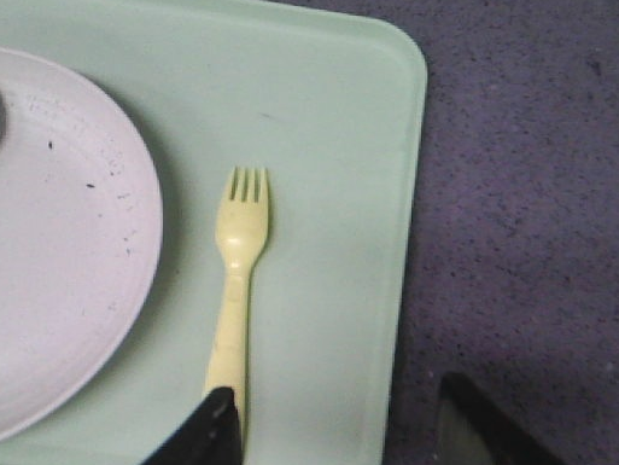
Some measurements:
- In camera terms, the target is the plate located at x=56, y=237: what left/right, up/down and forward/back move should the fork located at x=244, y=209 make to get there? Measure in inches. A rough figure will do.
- Left 4 inches / down 1 inch / back 0 inches.
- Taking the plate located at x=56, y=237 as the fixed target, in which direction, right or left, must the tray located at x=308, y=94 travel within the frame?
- Left.
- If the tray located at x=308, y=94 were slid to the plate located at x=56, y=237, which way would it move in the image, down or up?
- Down.
